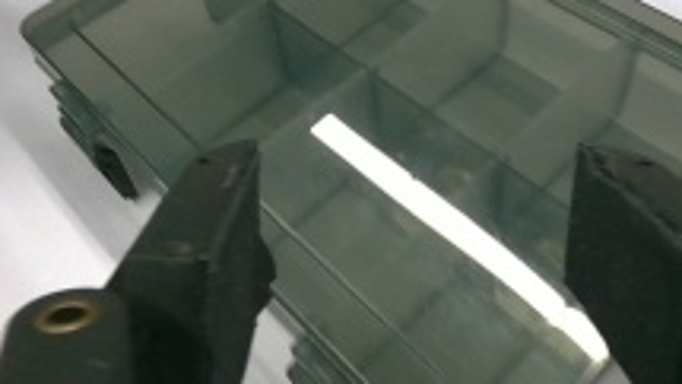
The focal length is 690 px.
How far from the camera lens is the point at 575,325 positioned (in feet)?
0.480

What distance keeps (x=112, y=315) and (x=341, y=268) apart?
95mm

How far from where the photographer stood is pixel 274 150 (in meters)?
0.188

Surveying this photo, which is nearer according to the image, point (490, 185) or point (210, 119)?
point (490, 185)

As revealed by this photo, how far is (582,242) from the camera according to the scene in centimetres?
9.7

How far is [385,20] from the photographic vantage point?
0.876 ft

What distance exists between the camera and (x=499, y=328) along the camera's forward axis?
148 mm

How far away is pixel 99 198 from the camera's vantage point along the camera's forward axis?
0.238 metres

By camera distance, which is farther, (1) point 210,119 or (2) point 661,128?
(1) point 210,119

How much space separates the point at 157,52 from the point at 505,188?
0.113 m

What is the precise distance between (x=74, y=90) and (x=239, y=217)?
5.61 inches

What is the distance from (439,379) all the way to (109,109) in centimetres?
12.0

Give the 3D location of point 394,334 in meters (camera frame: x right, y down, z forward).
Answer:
(0.012, 0.030, 0.150)

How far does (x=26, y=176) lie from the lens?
0.813 ft

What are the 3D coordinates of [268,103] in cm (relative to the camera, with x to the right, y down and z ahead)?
(-2.6, -3.2, 24.8)

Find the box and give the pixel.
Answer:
(401, 153)

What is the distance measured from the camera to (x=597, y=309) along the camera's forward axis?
0.094 meters

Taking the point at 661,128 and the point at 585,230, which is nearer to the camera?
the point at 585,230
